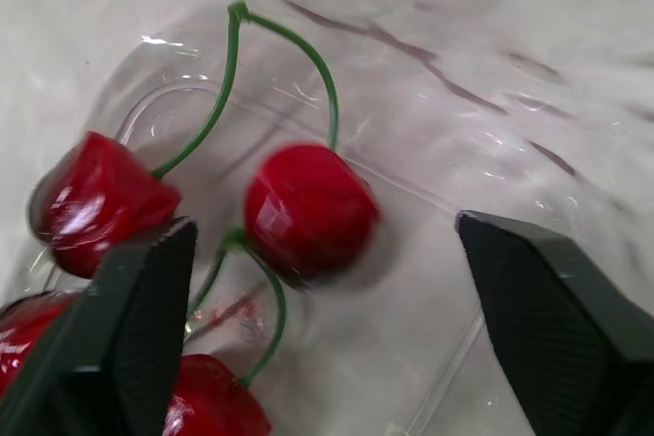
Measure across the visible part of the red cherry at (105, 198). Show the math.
Physical size ≈ 2.8 cm
Edges: (51, 253), (140, 164)
Size in the image = √((140 − 51)² + (253 − 164)²) = 126 px
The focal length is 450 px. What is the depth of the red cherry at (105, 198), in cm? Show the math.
Depth = focal length × physical size ÷ size in the image = 450 × 2.8 ÷ 126 = 10.0 cm
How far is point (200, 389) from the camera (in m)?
0.100
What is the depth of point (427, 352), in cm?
11.6
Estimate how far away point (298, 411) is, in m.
0.120
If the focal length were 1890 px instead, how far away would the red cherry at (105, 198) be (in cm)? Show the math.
Depth = focal length × physical size ÷ size in the image = 1890 × 2.8 ÷ 126 = 42.0 cm
